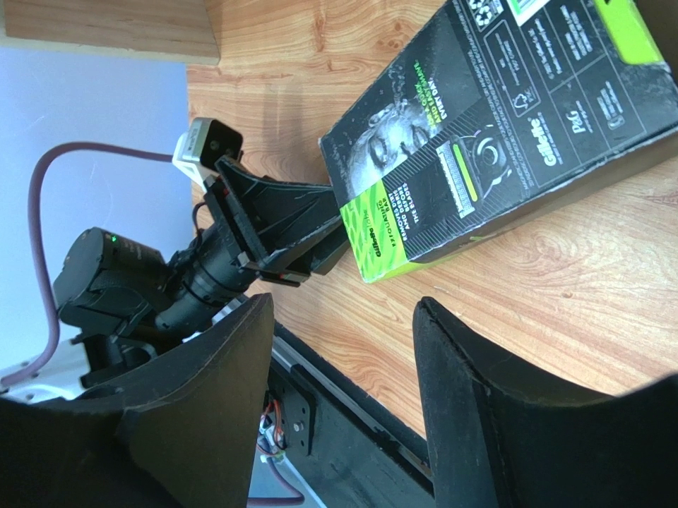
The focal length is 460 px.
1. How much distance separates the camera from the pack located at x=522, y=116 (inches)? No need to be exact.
The camera is 7in from the pack located at x=522, y=116.
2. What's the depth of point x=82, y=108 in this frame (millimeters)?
603mm from the camera.
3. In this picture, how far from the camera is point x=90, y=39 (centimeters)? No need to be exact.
About 44cm.
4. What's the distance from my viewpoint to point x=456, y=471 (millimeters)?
Estimated at 89mm.
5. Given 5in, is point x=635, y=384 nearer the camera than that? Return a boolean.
false
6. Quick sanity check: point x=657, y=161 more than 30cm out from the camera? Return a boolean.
false
